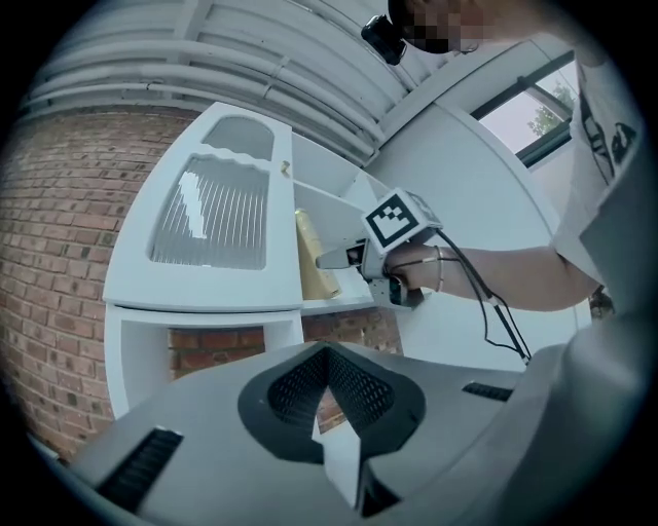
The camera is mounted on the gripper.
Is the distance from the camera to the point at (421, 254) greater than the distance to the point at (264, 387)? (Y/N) Y
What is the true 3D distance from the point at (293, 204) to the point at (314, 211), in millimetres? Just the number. 183
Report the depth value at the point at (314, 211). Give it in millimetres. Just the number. 499
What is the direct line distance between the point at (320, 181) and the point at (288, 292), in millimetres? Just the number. 674
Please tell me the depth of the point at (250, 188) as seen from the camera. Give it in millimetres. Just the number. 283
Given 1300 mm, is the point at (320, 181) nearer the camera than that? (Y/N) Y
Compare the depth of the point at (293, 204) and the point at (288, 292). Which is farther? point at (293, 204)
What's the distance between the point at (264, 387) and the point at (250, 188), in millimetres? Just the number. 338
